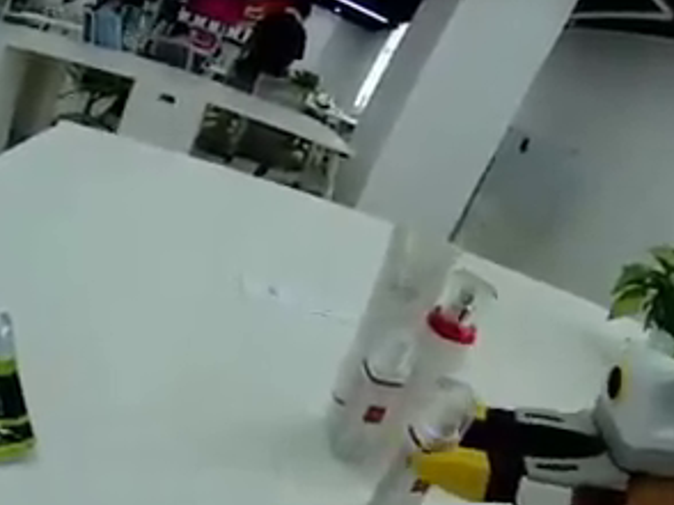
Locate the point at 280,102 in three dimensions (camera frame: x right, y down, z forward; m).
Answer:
(-0.467, -1.157, 3.625)

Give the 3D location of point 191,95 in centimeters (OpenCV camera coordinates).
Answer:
(-73.5, -76.8, 222.2)

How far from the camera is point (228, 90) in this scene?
3004 mm

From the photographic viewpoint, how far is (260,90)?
3422mm

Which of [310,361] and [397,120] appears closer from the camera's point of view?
[310,361]

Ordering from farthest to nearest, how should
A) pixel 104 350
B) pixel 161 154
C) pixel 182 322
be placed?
pixel 161 154 > pixel 182 322 > pixel 104 350

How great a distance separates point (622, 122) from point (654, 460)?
130.24 inches

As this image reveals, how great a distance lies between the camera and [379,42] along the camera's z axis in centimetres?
558.9

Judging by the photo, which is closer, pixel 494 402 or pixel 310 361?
pixel 310 361

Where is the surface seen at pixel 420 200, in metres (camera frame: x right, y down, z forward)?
(0.514, -0.324, 2.985)

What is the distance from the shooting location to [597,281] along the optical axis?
2697 mm

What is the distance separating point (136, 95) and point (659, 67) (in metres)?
3.221

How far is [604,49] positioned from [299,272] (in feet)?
11.918

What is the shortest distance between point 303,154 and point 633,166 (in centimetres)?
231.7

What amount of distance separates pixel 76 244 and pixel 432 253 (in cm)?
40.1

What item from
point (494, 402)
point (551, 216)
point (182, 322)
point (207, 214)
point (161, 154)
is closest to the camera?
point (182, 322)

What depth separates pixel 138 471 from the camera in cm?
27.2

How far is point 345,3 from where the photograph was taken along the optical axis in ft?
17.921

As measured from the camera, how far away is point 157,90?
2148mm

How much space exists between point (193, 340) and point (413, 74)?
8.605 feet

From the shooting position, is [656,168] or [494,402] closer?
[494,402]

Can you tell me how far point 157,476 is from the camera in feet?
0.904

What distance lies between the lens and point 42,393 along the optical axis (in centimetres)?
29.2
